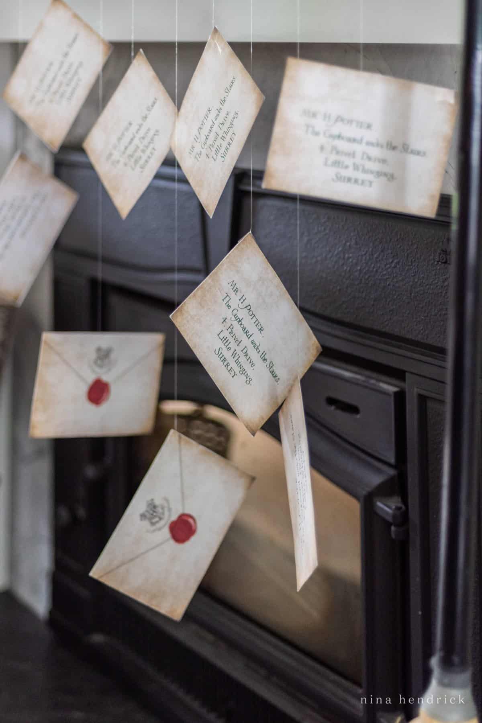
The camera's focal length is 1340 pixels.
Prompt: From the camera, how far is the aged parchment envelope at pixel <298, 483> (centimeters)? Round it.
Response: 125 centimeters

